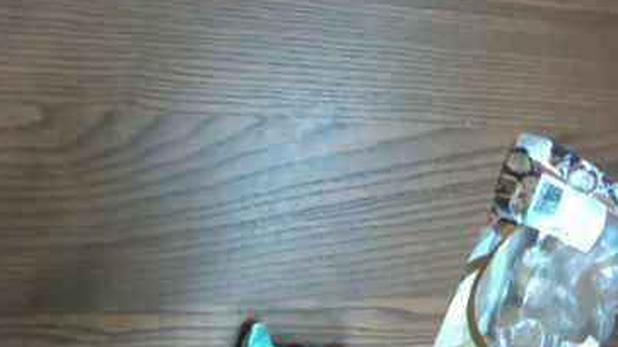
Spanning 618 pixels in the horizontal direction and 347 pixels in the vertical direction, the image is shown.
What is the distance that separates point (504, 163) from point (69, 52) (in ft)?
0.987

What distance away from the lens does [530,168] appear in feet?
1.333

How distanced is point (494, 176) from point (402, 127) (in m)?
0.080

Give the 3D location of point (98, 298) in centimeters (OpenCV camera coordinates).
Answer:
(-12.6, 7.5, 33.5)

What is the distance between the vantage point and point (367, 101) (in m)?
0.378

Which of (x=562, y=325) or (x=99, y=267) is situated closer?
(x=99, y=267)

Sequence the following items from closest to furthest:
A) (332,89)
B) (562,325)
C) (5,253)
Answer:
1. (5,253)
2. (332,89)
3. (562,325)

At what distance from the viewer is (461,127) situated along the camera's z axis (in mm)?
394

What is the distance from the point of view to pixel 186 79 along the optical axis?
35.0cm

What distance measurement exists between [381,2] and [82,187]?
229mm

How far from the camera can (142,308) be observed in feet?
1.119

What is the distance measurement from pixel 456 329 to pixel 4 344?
290 millimetres

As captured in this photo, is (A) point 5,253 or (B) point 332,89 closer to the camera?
(A) point 5,253

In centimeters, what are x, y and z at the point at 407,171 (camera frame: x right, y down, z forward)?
(6.8, -0.1, 38.4)

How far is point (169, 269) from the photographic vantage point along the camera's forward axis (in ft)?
1.133

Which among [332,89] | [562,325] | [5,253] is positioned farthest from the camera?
[562,325]

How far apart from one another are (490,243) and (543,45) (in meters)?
0.154

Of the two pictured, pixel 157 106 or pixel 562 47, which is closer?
pixel 157 106

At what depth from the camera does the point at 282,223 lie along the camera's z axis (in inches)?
14.27

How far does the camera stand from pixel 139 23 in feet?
1.129

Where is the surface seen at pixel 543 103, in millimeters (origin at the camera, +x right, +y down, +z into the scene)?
(176, -52, 410)

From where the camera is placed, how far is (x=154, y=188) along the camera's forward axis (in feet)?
1.129

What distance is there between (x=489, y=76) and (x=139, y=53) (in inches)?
9.53
